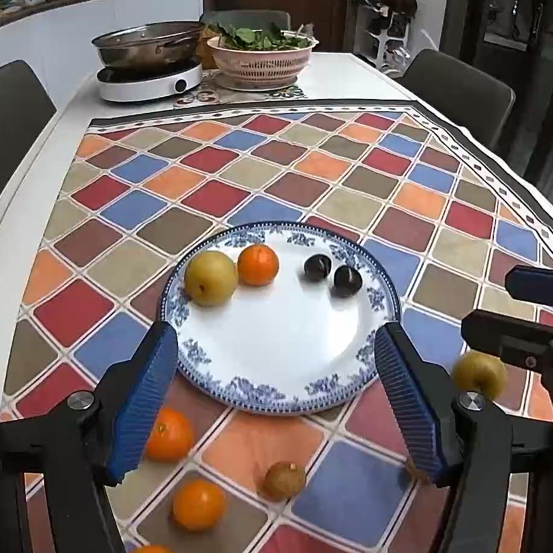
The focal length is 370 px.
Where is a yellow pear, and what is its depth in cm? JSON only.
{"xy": [211, 278], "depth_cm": 31.3}
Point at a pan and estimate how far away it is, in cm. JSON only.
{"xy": [147, 49], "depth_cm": 66.0}
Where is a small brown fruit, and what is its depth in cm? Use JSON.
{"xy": [285, 480], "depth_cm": 20.0}
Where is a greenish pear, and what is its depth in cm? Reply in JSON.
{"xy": [480, 371], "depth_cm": 24.0}
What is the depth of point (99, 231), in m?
0.415
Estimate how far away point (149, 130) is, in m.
0.628
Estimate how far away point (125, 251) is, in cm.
39.2
